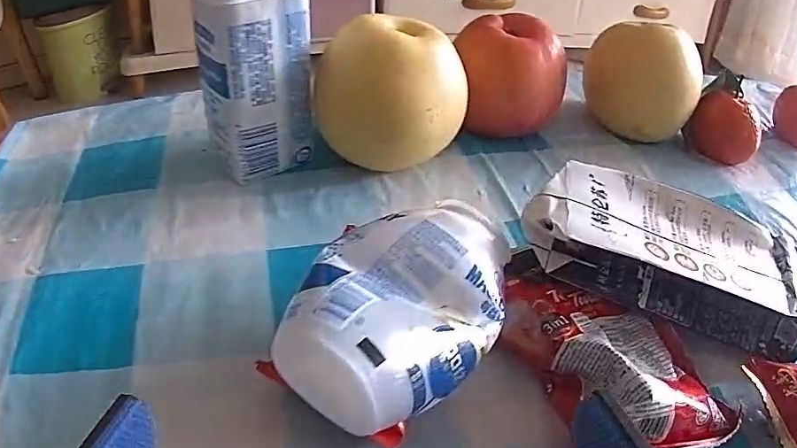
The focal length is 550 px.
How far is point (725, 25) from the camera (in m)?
1.424
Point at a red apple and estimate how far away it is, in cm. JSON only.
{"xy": [511, 70], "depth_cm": 27.7}
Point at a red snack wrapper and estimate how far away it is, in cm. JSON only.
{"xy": [621, 373], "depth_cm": 15.7}
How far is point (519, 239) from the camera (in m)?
0.249
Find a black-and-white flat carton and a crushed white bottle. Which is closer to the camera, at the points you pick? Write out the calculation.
Black-and-white flat carton: pixel (666, 240), depth ≈ 19.7 cm
Crushed white bottle: pixel (390, 318), depth ≈ 15.0 cm
Compare the depths: 15.0 < 19.7
Closer: crushed white bottle
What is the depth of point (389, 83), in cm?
24.2
